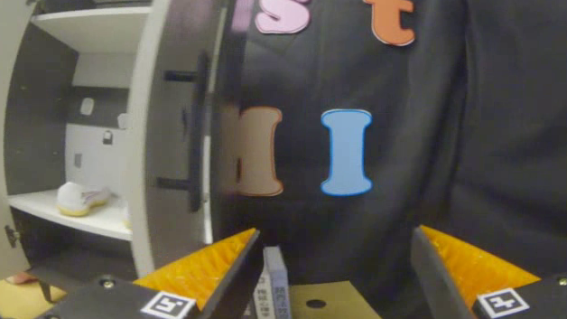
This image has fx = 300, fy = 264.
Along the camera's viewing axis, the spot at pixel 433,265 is 0.105 meters out.
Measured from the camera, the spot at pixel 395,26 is 0.861 meters away.
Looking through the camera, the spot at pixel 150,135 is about 0.200 meters away.
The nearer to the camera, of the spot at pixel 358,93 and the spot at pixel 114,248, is the spot at pixel 114,248.
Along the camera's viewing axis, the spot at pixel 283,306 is 0.574 meters out.
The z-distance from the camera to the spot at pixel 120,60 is 0.690 meters.
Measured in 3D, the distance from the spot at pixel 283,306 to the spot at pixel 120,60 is 0.821 meters.
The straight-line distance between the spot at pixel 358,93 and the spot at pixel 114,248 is 0.941 meters.
